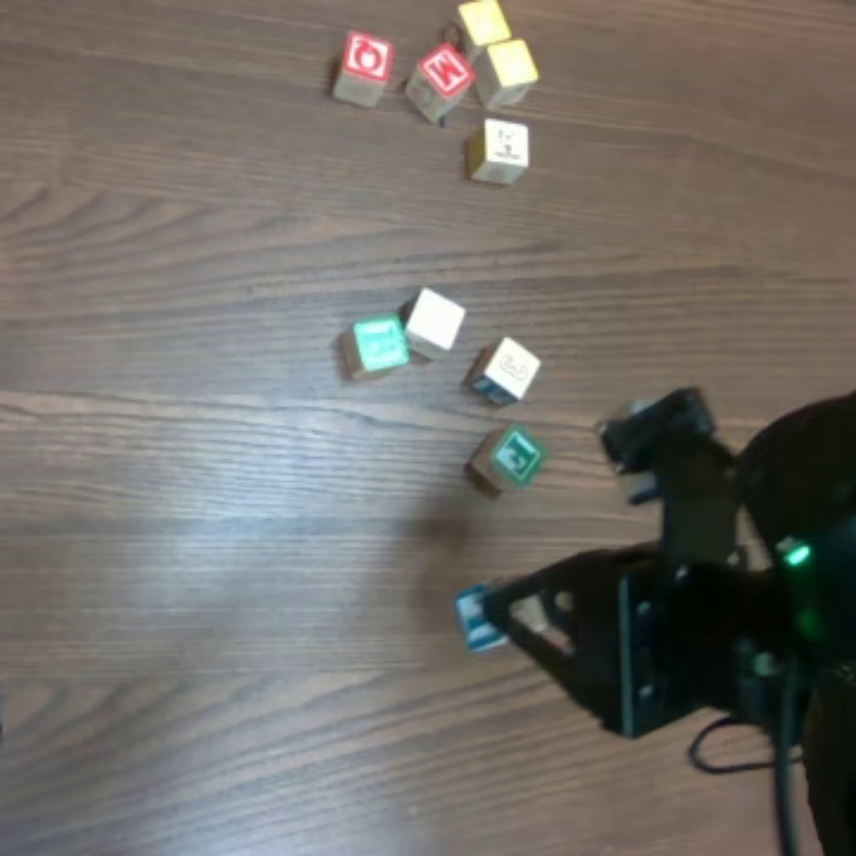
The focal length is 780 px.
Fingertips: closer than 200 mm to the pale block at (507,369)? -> no
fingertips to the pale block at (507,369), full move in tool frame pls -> right 73 mm, down 108 mm and forward 382 mm
